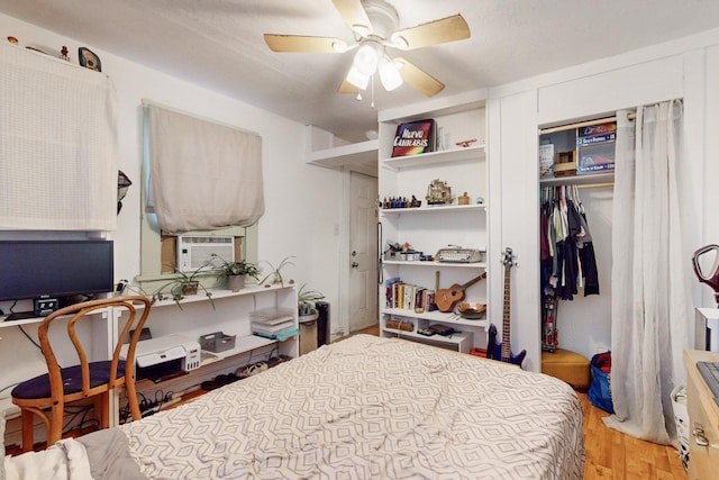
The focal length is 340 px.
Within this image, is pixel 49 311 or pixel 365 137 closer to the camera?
pixel 49 311

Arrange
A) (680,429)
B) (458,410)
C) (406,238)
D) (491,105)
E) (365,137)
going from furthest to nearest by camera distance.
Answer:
(365,137) → (406,238) → (491,105) → (680,429) → (458,410)

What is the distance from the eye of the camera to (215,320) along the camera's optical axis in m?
2.93

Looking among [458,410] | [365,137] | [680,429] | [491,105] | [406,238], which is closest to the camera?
[458,410]

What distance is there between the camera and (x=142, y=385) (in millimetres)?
2240

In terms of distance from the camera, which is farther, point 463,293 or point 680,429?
point 463,293

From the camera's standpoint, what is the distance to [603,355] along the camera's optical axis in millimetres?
2639

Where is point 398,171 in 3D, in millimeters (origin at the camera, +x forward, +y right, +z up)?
(3504, 394, 696)

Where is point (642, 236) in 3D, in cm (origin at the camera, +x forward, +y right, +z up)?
(219, 179, 2)

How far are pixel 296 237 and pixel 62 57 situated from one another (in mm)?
2203

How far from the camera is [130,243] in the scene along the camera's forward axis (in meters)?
2.43

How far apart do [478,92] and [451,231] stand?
1.20 meters

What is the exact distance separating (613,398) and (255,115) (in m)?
3.58

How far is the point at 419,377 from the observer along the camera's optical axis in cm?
151

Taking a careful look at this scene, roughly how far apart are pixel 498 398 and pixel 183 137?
2.69m

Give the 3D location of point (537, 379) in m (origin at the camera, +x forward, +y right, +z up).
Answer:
(1.47, 0.76, -0.59)

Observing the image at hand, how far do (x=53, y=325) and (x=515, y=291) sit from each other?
3.12 metres

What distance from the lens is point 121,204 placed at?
93.6 inches

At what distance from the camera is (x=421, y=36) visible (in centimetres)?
164

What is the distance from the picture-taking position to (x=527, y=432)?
1.09 meters

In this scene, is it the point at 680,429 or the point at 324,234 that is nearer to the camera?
the point at 680,429

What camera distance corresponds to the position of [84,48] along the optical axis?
2121 mm

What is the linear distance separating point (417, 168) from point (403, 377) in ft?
7.69
